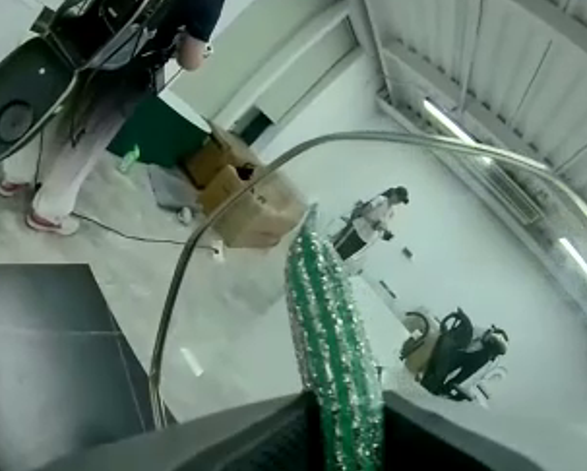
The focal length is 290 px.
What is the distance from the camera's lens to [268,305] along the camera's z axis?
2237 millimetres

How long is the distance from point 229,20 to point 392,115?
9.628 ft

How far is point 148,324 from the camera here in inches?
51.24

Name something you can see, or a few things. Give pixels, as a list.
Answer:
- person [173, 20]
- green scrub sponge [341, 402]

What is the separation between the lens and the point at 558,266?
3165 millimetres

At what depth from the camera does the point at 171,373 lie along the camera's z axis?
1.20m

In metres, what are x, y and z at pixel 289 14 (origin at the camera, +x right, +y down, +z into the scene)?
(-0.120, -2.420, 2.823)

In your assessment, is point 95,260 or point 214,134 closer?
point 95,260

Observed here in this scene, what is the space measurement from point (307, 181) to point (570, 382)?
5.58 m

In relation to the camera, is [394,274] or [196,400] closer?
[196,400]

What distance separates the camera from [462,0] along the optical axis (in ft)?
6.19

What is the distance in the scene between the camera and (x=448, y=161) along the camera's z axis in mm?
4044

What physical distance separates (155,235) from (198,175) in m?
1.09

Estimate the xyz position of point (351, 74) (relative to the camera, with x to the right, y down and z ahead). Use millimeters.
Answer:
(759, -2297, 3814)

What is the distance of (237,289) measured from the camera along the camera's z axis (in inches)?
82.27

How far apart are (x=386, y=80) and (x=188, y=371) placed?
4.59 meters

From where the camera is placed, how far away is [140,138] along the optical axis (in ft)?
7.30
